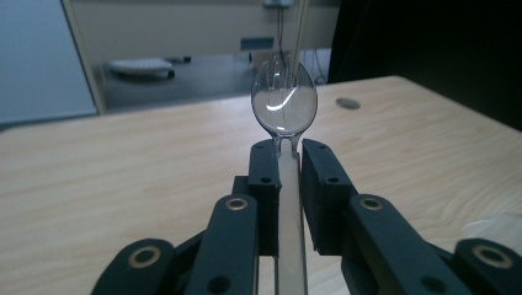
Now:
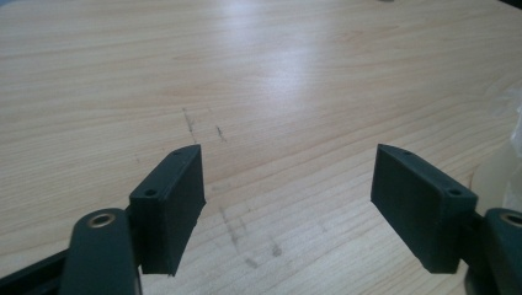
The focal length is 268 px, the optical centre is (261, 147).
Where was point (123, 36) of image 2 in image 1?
[101, 165]
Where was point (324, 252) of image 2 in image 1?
out of view
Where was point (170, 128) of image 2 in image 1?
hidden
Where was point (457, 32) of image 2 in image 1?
[416, 141]
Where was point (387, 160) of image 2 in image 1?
on the gripper
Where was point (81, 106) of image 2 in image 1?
[44, 256]
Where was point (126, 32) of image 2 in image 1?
[105, 160]
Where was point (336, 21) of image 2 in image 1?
[304, 136]
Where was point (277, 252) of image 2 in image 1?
out of view
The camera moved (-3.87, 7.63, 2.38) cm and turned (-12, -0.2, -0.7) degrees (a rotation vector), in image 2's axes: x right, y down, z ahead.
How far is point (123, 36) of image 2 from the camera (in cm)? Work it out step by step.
Match in image 1: (101, 165)
Lens distortion: small
With the camera's turn undone = (101, 165) rotated by (12, 0.2, 0.7) degrees = (101, 107)
Parallax in y = 107 - 36 = 71 px
Pixels from centre = 107 - 147 = -40 px
Depth = (focal length · move down - pixels from centre · move ahead) / parallax = (268 · 7.63 - (-40) · 2.38) / 71 = (2044.84 - (-95.2)) / 71 = 2140.04 / 71 = 30.1 cm
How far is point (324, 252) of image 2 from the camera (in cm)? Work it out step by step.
Match in image 1: out of view, so can't triangulate
Depth ≈ 16.3 cm
